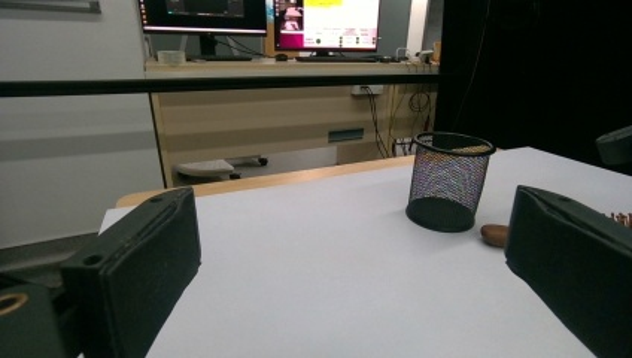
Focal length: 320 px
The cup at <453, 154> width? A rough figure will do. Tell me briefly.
Around 75 millimetres, I'd say.
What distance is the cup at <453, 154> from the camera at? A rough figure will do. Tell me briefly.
About 336 millimetres from the camera.
